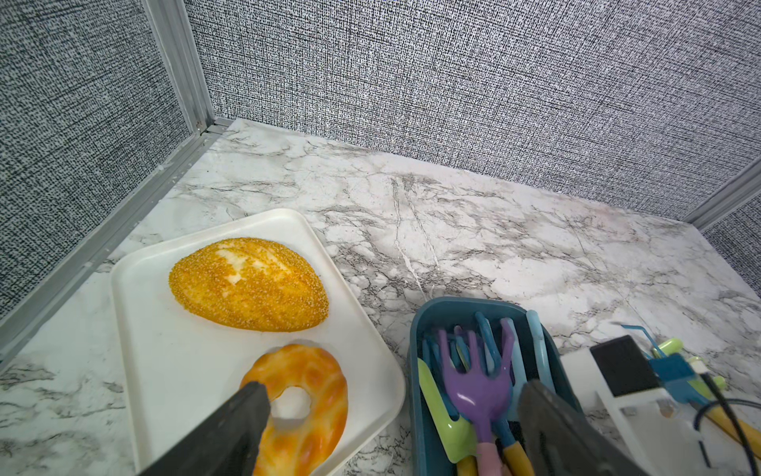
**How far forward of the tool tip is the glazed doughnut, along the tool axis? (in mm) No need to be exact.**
103 mm

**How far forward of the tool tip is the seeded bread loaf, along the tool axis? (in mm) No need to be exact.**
159 mm

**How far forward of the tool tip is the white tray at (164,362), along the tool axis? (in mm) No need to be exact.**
119 mm

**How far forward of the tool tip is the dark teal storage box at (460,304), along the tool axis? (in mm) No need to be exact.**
175 mm

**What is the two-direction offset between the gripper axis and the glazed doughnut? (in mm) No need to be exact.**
left by 82 mm, down by 160 mm

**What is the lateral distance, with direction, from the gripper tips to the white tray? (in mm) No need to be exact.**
left by 219 mm

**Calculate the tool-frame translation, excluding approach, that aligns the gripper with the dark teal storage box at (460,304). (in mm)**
right by 81 mm, down by 105 mm

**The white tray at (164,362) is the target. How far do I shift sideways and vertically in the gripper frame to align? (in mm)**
left by 219 mm, down by 126 mm

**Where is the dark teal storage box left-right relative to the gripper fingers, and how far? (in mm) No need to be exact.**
right by 81 mm

